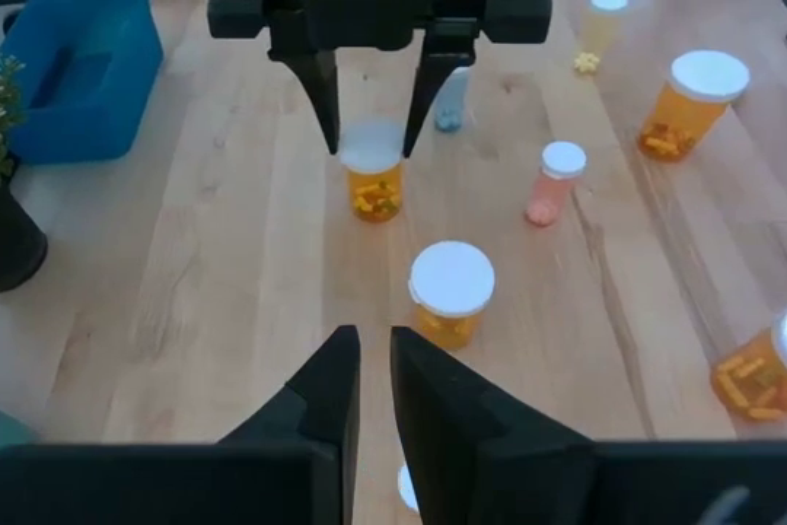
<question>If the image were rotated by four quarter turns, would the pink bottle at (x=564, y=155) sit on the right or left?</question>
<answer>right</answer>
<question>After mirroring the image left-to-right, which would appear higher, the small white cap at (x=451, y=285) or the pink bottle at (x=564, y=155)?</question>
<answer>the pink bottle</answer>
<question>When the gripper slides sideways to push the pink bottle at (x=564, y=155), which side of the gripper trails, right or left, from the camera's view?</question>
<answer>left</answer>
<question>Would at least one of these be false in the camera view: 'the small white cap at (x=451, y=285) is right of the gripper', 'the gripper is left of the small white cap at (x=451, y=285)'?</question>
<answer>no</answer>
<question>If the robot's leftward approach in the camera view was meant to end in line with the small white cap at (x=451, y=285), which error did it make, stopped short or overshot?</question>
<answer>overshot</answer>
